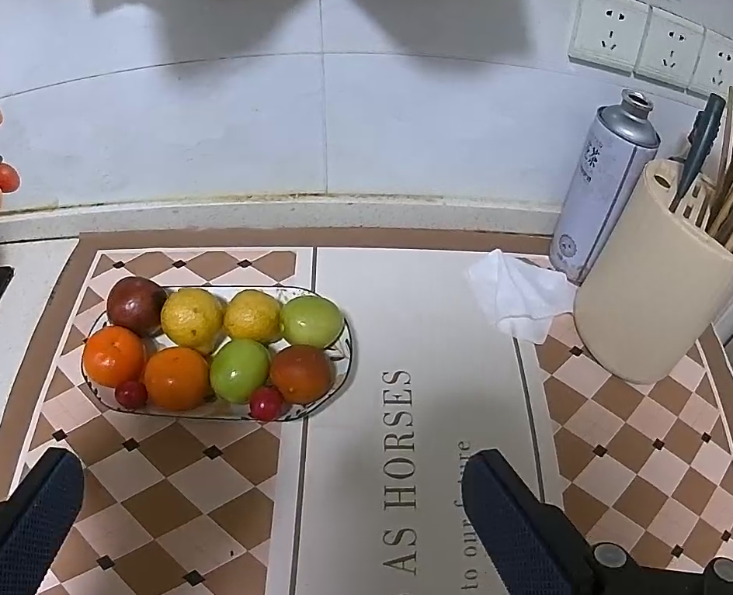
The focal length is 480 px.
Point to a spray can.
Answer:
[605, 184]

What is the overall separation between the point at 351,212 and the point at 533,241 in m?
0.246

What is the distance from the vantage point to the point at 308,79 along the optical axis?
17.97 inches

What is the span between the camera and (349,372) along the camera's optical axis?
47.0 cm

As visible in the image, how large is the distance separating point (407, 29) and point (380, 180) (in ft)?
0.632

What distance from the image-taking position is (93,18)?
0.365 metres

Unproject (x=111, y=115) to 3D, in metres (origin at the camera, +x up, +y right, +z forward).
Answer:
(0.212, -0.277, 0.459)

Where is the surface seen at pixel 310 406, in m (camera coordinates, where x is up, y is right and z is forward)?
(-0.097, -0.049, 0.419)

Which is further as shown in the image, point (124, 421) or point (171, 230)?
point (171, 230)

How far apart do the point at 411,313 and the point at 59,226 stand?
18.92 inches

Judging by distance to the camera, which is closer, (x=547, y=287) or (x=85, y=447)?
(x=85, y=447)

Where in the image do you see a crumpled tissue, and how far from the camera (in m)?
(515, 292), 0.535 m

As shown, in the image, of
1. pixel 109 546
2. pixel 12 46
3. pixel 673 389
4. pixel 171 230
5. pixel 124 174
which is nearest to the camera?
pixel 109 546

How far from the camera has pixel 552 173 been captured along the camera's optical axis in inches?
22.04

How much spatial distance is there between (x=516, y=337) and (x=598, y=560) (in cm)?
45.3

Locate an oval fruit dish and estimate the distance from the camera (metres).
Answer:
[345,370], 0.443 metres

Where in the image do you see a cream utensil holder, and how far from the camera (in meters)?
(655, 288), 0.403 meters

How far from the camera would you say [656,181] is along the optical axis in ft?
1.286

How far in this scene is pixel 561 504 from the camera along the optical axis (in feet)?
1.286

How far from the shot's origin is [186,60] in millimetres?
423

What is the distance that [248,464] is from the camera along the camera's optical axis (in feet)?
1.312
